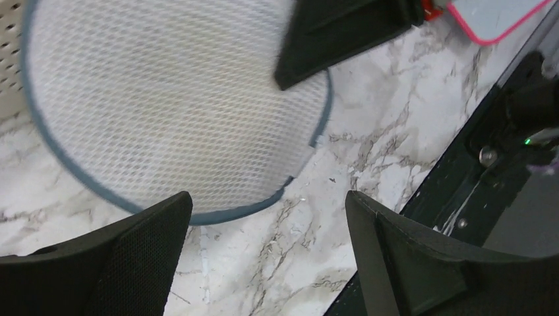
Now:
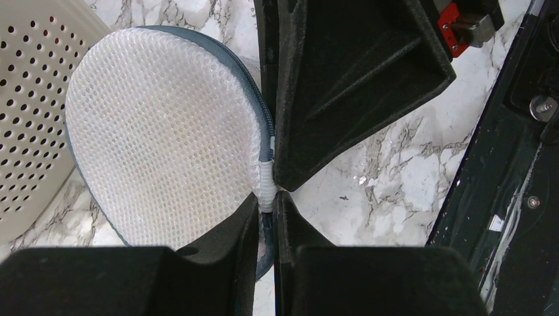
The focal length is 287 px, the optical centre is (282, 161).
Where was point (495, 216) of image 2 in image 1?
[435, 227]
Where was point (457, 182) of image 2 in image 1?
[417, 194]
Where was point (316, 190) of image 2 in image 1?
[312, 166]
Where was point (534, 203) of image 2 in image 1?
[462, 224]
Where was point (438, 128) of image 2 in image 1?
[417, 147]
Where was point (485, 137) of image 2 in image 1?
[445, 165]
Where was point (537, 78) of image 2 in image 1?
[489, 132]
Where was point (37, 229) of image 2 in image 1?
[19, 119]
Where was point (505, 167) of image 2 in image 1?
[452, 192]
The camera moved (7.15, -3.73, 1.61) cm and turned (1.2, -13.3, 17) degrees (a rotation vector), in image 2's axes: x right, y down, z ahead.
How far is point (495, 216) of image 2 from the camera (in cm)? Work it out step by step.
Same point in image 1: (435, 227)
Lens distortion: small
With the camera's turn undone = (435, 227) rotated by (-1.2, 13.3, -17) degrees = (552, 178)
Parallax in x = 552 - 495 = 57 px
Pixels from centre = 552 - 282 = 270 px
Depth = (focal length * move right - pixels from centre * move ahead) / parallax = (287 * 7.15 - 270 * 1.61) / 57 = (2052.05 - 434.7) / 57 = 1617.35 / 57 = 28.4 cm
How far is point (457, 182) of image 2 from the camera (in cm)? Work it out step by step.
Same point in image 1: (417, 194)
Lens distortion: small
With the camera's turn undone = (417, 194) rotated by (-1.2, 13.3, -17) degrees = (515, 147)
Parallax in x = 515 - 457 = 58 px
Pixels from centre = 515 - 282 = 233 px
Depth = (focal length * move right - pixels from centre * move ahead) / parallax = (287 * 7.15 - 233 * 1.61) / 58 = (2052.05 - 375.13) / 58 = 1676.92 / 58 = 28.9 cm
